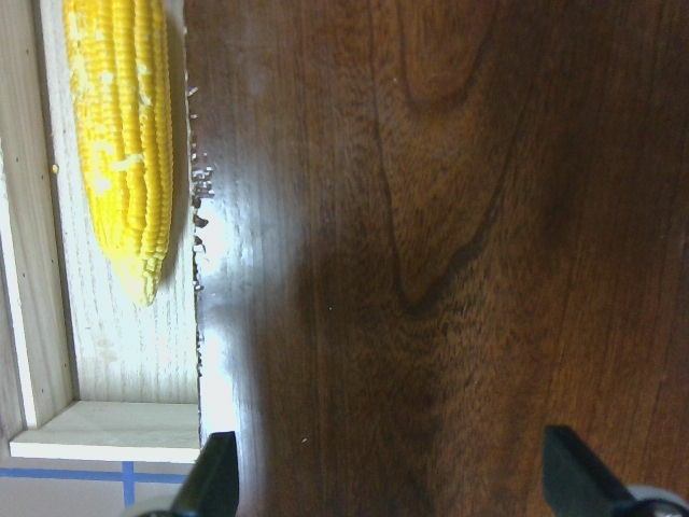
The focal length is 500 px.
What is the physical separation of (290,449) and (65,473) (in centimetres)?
35.8

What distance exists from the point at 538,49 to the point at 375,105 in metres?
0.071

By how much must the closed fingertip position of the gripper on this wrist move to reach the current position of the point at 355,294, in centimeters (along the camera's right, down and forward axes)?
(-0.9, -4.2, 6.6)

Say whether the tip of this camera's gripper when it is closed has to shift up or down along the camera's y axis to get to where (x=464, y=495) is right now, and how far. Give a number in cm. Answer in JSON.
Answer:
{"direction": "down", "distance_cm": 6.0}

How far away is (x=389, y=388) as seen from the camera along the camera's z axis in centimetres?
23.6

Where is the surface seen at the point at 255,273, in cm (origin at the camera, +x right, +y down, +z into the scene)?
(-4.1, 0.6, 22.4)

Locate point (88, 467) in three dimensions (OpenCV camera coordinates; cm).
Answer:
(-24.8, 19.9, 47.8)

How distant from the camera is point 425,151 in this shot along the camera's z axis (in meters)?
0.214

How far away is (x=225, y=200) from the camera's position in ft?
0.712

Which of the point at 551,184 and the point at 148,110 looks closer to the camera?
the point at 551,184

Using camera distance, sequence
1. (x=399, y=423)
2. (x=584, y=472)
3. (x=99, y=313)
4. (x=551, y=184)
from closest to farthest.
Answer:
(x=584, y=472), (x=551, y=184), (x=399, y=423), (x=99, y=313)

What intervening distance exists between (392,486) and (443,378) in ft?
0.202

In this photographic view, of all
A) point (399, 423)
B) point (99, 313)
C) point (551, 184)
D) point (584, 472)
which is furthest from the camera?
point (99, 313)

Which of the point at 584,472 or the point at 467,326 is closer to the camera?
the point at 584,472

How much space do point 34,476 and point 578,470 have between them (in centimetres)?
52.9

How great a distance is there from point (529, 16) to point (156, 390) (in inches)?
16.50

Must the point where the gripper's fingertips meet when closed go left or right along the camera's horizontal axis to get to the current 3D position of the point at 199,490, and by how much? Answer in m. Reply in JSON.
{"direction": "left", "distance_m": 0.046}

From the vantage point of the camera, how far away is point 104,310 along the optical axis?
43.6cm

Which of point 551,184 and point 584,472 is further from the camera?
point 551,184

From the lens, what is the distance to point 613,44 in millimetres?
206

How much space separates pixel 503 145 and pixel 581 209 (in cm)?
4.5

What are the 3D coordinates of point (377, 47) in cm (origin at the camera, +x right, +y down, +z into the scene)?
(1.2, -8.7, 20.5)

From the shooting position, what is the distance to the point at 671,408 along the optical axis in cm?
24.0

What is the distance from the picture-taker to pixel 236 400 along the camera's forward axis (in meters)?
0.237

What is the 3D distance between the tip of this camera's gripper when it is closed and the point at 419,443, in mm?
90

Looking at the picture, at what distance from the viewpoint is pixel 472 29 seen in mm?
204

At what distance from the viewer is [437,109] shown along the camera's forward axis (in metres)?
0.210
